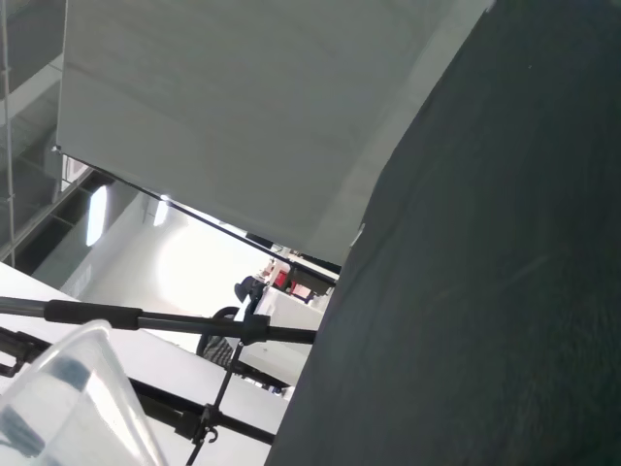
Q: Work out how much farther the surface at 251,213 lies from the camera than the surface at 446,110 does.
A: 1.60 m
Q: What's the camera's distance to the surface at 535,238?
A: 0.25 m
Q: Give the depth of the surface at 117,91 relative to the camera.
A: 2.00 m
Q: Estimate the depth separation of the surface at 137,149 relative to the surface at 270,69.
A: 0.36 m
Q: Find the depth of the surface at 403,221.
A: 0.56 m
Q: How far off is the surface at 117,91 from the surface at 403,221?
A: 1.69 m
